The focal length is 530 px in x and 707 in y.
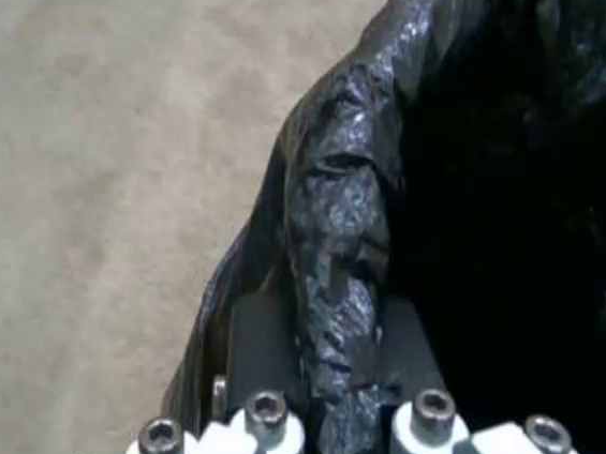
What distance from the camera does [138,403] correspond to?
17.45 inches

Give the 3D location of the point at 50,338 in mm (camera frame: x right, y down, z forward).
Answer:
(-226, 75, 452)

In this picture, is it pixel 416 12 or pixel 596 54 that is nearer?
pixel 416 12

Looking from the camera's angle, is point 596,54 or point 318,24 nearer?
point 596,54

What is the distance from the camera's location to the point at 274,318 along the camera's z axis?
0.379 feet

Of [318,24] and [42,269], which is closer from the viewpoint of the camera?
[42,269]

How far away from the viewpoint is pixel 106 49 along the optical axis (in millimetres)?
719

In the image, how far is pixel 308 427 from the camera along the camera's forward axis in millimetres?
95

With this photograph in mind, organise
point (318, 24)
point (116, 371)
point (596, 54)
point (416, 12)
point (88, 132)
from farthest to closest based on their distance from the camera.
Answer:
point (318, 24), point (88, 132), point (116, 371), point (596, 54), point (416, 12)

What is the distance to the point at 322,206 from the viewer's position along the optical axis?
114mm

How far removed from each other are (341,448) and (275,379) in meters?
0.017

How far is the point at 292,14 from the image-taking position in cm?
92.7

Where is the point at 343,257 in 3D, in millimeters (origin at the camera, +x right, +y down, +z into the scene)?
(8, 5, 109)

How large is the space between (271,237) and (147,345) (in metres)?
0.379

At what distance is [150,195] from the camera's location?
23.13 inches

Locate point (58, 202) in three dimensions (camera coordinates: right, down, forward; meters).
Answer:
(-0.259, -0.019, 0.542)

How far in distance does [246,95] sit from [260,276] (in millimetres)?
637

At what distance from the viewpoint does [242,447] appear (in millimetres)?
81

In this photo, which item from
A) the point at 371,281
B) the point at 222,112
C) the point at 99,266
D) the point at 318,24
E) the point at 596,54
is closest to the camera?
the point at 371,281

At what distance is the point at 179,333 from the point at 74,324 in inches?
3.82

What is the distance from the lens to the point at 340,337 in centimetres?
10.1

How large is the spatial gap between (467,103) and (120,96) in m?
0.575

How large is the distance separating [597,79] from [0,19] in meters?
0.729
